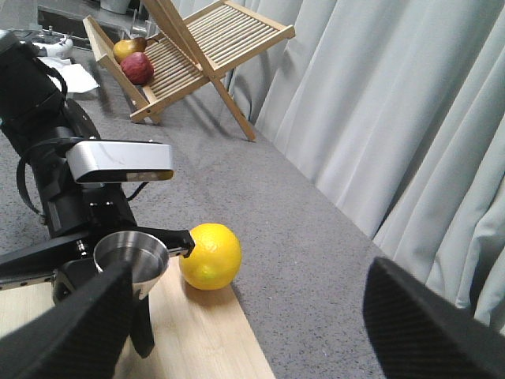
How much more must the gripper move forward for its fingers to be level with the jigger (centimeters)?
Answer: ~13.6cm
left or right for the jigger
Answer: Left
